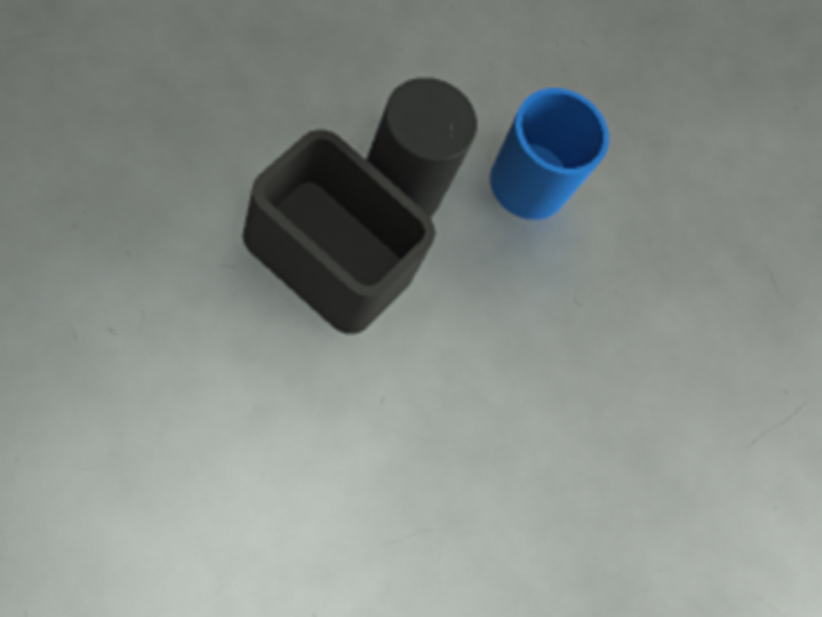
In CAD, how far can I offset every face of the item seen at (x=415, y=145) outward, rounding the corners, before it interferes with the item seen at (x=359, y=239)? 0.6 cm
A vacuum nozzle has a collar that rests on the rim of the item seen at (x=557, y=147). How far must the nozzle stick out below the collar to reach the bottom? 4.5 cm
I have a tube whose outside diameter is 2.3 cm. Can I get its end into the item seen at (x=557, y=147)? Yes
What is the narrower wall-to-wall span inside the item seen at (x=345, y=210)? 4.3 cm
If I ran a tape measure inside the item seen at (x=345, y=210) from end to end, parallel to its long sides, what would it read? 6.6 cm
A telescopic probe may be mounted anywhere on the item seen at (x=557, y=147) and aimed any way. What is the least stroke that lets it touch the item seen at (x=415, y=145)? 2.3 cm
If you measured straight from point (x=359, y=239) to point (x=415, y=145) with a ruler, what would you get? 6.6 cm
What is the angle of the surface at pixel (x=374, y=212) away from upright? 0 deg
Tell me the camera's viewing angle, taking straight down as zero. 26 deg
